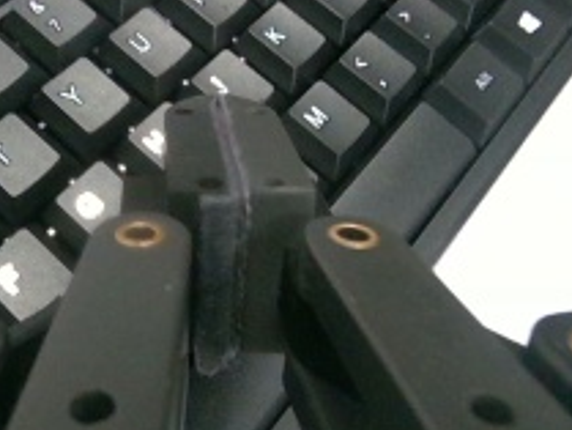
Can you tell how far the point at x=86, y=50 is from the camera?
119 millimeters
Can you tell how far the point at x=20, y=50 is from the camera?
114 millimeters
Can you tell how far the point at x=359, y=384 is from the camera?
67 millimeters
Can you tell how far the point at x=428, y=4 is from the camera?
146 millimeters
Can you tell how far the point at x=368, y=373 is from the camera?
64 millimeters
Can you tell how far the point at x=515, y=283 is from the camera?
147 millimeters
